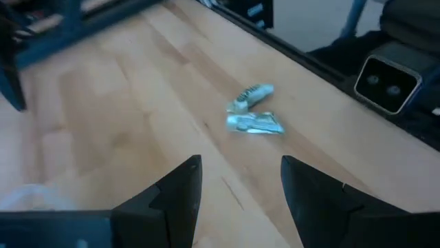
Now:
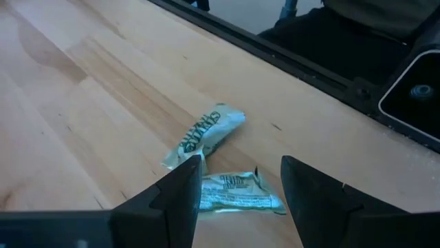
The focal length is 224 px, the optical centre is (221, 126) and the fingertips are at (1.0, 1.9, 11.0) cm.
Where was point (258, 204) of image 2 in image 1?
[271, 128]
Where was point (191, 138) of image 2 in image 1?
[242, 96]
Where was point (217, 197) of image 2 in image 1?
[250, 122]
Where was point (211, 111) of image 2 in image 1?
[255, 84]
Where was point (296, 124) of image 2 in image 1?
[304, 97]
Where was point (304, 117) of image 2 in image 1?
[310, 94]
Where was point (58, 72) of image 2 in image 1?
[172, 58]
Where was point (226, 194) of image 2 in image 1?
[255, 121]
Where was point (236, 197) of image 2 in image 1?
[260, 123]
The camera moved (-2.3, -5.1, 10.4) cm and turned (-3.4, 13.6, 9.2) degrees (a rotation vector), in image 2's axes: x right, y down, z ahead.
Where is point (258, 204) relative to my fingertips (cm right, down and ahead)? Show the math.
In image 1: (271, 128)
Lens distortion: small
Without the rotation = (271, 128) rotated by (3.4, -13.6, -9.2) degrees = (216, 111)
Shift in y = 111 - 204 = -93 px
Pixels from centre = 111 - 126 = -15 px
Depth = (focal length · move down - pixels from centre · move ahead) / shift = (224 · (-5.1) - (-15) · 10.4) / (-93) = (-1142.4 - (-156)) / (-93) = -986.4 / (-93) = 10.6 cm
Right of the camera = (x - centre x) · depth / focal length = (258 - 221) · 10.6 / 224 = 1.8 cm
Down from the camera = (y - centre y) · depth / focal length = (204 - 126) · 10.6 / 224 = 3.7 cm
From the fingertips = (right, down, depth) - fingertips = (1.8, 3.7, 10.6) - (1.0, 1.9, 11.0) = (0.8, 1.8, -0.4) cm
Is that point where the fingertips would close? maybe
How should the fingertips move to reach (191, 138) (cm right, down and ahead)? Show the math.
In image 1: (242, 96)
Lens distortion: small
Without the rotation = (242, 96) rotated by (3.4, -13.6, -9.2) degrees = (182, 83)
Shift in y = 83 - 138 = -55 px
Pixels from centre = 83 - 126 = -43 px
Depth = (focal length · move down - pixels from centre · move ahead) / shift = (224 · (-5.1) - (-43) · 10.4) / (-55) = (-1142.4 - (-447.2)) / (-55) = -695.2 / (-55) = 12.6 cm
Right of the camera = (x - centre x) · depth / focal length = (191 - 221) · 12.6 / 224 = -1.7 cm
Down from the camera = (y - centre y) · depth / focal length = (138 - 126) · 12.6 / 224 = 0.7 cm
From the fingertips = (right, down, depth) - fingertips = (-1.7, 0.7, 12.6) - (1.0, 1.9, 11.0) = (-2.7, -1.2, 1.6) cm
Is that point where the fingertips would close? no
